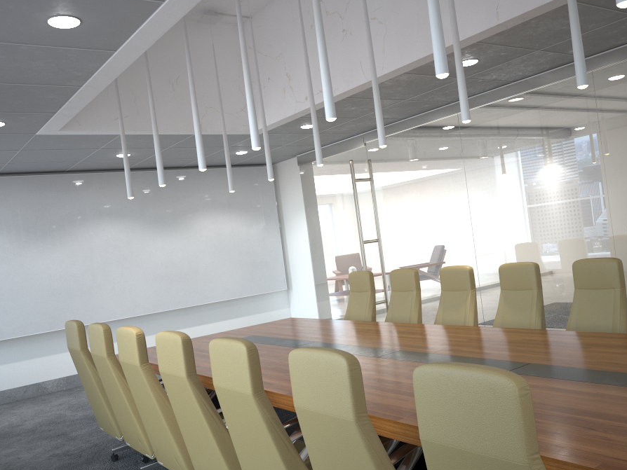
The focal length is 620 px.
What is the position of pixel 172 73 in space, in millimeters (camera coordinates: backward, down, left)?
(-8136, -2088, 1819)

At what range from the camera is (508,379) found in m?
1.76

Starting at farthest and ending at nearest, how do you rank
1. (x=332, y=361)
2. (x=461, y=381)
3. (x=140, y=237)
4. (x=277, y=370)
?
1. (x=140, y=237)
2. (x=277, y=370)
3. (x=332, y=361)
4. (x=461, y=381)

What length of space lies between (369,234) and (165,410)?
636cm

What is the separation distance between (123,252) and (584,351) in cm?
823

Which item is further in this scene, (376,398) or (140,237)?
(140,237)

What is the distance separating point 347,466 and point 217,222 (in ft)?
30.7

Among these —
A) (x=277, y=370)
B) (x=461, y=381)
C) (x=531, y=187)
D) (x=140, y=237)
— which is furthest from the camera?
(x=140, y=237)

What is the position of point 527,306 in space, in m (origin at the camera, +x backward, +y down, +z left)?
(-5.72, 0.67, -1.99)

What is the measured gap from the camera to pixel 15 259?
31.7 feet

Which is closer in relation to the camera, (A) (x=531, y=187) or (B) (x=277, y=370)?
(B) (x=277, y=370)

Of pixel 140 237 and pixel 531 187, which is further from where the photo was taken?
pixel 140 237

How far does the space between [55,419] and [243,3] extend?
586cm

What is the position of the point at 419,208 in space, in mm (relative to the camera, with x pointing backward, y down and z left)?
(-9294, -399, -1595)

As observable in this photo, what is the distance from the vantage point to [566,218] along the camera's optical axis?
24.0ft

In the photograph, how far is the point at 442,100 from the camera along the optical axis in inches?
326

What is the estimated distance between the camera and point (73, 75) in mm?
5349

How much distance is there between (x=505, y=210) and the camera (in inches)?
316

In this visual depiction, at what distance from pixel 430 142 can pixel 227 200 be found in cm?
439

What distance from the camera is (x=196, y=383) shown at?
12.2ft

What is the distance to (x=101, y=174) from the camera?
34.4ft

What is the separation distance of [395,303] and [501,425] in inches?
215

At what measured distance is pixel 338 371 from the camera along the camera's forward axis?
242 centimetres
